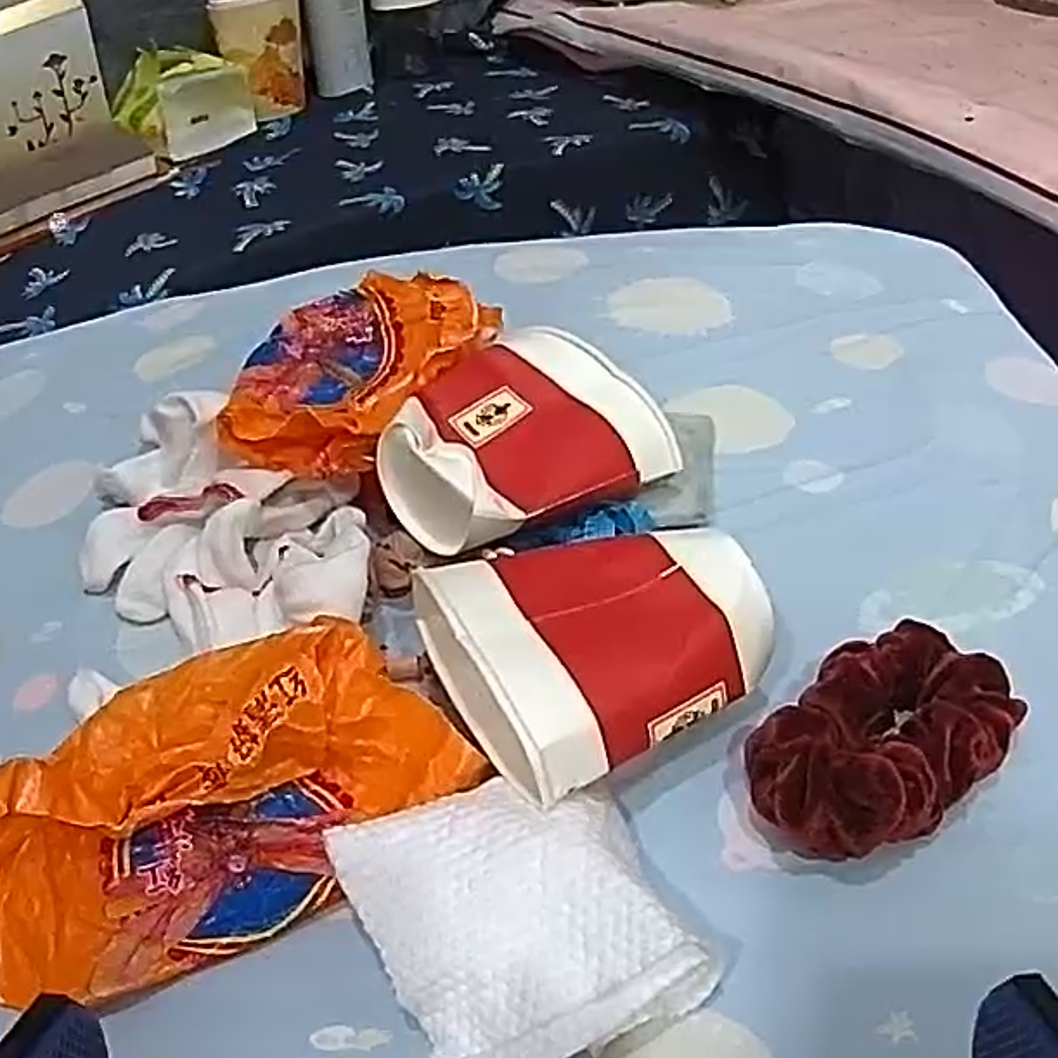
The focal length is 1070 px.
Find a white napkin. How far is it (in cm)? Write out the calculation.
Position in the image: (513, 918)
Edge pixels: (387, 971), (640, 866)
Size in pixels = sqrt((640 - 387)^2 + (971 - 866)^2) = 274 px
True size ≈ 6.7 cm
Distance from the camera = focal length * true size / size in pixels = 1070 * 6.7 / 274 = 26.2 cm
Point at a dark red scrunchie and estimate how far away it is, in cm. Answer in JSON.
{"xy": [897, 722], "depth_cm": 29.4}
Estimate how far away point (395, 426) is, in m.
0.35
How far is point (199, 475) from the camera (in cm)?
38.0
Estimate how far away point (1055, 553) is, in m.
0.36
